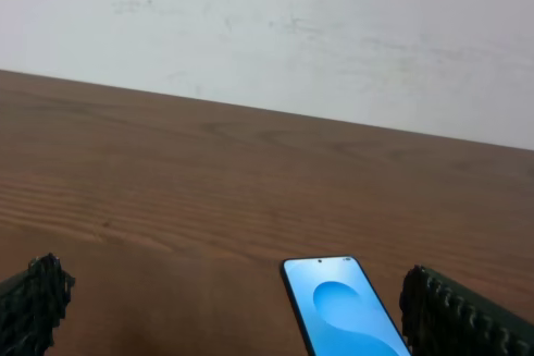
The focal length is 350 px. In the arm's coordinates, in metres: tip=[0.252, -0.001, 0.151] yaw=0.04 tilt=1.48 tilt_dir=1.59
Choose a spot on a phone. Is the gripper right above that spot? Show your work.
Phone: at (346, 323)
Where the gripper would land: below the picture
Error right in the picture ≈ 0.112 m
Error up in the picture ≈ 0.103 m
Picture right, in the arm's axes = (cos(yaw), sin(yaw)) = (cos(0.04), sin(0.04)) = (0.999, 0.040)
Picture up, in the arm's axes = (-sin(yaw), cos(yaw)) = (-0.040, 0.999)
Move = error right × picture right + error up × picture up = 0.112 × (0.999, 0.040) + 0.103 × (-0.040, 0.999) = (0.108, 0.107) m
New position = tip + move = (0.252, -0.001) + (0.108, 0.107) = (0.360, 0.106) m
Distance to move = √(0.108² + 0.107²) = 0.152 m
Lined up (within 0.02 m)? 0.152 ≥ 0.02, so no
